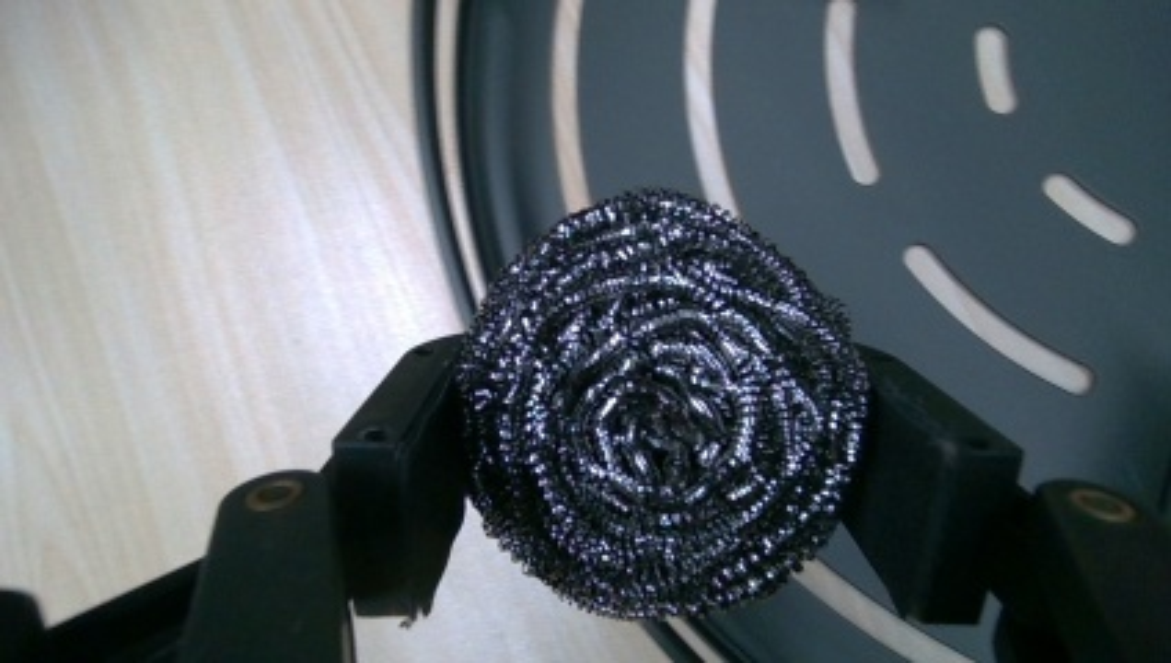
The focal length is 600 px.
| the round steel-wool scourer breadth | 4.6 cm |
| range to the round steel-wool scourer | 6.4 cm |
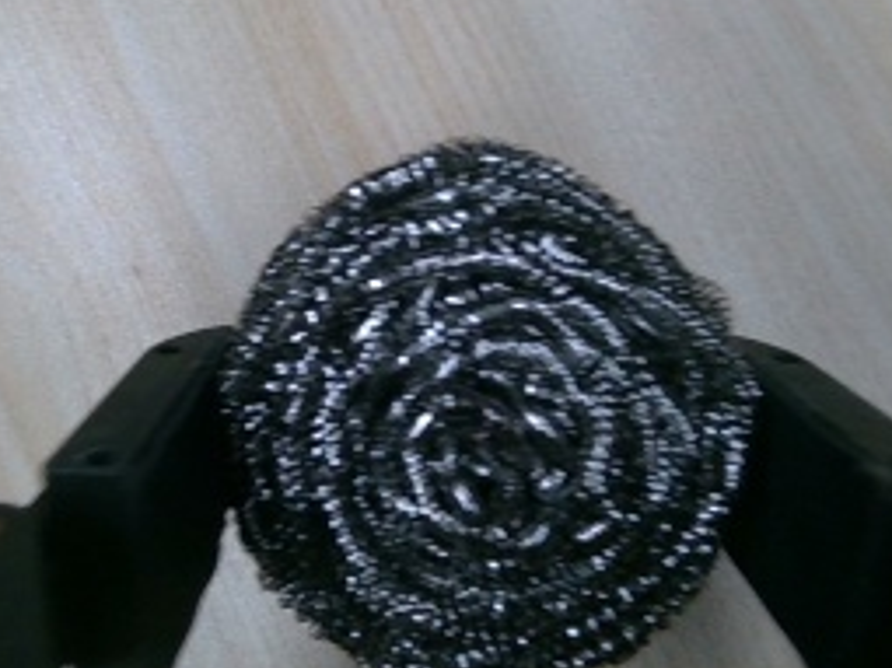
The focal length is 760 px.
| range to the round steel-wool scourer | 6.3 cm |
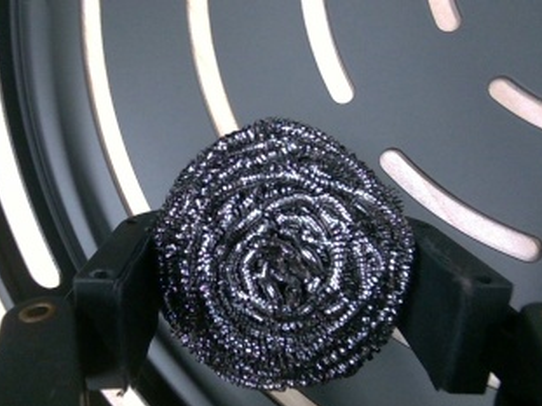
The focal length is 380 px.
| range to the round steel-wool scourer | 6.4 cm |
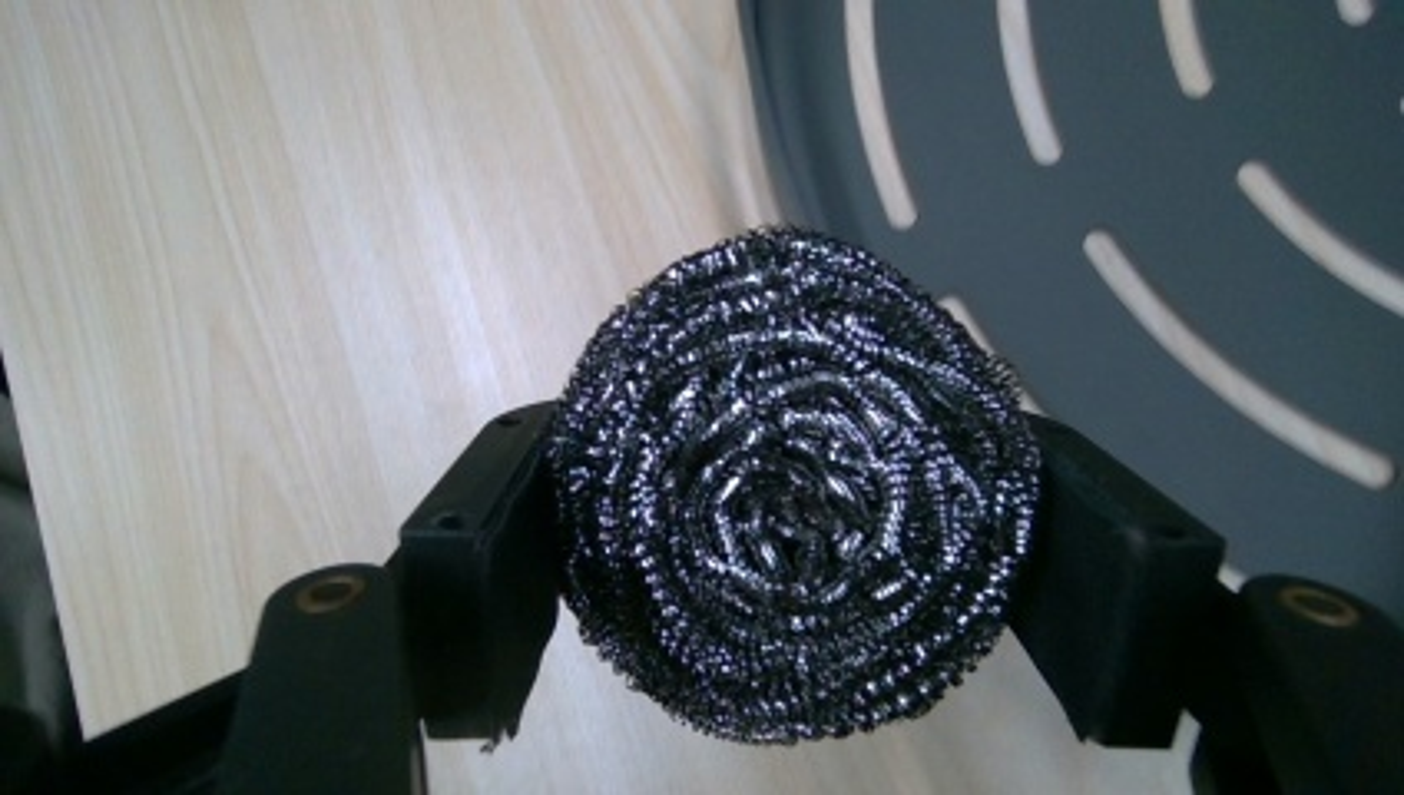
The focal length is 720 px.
| range to the round steel-wool scourer | 6.4 cm |
